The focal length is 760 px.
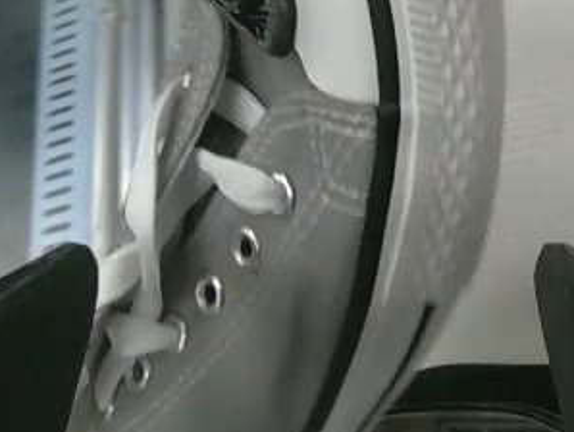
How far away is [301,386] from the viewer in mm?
165

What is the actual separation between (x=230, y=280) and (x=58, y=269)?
0.046 meters

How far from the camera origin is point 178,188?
174 mm

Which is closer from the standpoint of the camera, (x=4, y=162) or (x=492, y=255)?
(x=492, y=255)

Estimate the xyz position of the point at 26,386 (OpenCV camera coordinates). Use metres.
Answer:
(-0.039, 0.026, 0.119)

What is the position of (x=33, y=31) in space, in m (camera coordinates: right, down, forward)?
(-0.165, -0.120, 0.494)

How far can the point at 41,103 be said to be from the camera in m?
0.469

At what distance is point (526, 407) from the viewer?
0.823ft

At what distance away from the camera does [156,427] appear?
18.4 cm

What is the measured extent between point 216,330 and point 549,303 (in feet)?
0.239

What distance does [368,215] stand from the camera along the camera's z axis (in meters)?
0.144

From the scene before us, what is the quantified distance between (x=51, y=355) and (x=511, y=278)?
0.243m

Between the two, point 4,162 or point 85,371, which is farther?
point 4,162

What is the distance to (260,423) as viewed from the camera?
0.173m

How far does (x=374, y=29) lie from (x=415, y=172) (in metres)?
0.027

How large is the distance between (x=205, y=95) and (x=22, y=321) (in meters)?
0.072

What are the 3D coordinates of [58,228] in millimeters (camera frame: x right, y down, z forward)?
(-127, 6, 430)

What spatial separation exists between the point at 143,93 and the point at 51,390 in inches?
13.06

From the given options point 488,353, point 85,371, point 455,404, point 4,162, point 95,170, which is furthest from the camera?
point 4,162

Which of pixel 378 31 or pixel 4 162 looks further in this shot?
pixel 4 162

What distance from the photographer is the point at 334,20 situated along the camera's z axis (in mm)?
138

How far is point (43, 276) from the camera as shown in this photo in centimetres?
12.5

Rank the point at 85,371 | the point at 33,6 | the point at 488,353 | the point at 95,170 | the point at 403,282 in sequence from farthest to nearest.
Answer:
the point at 33,6
the point at 95,170
the point at 488,353
the point at 85,371
the point at 403,282
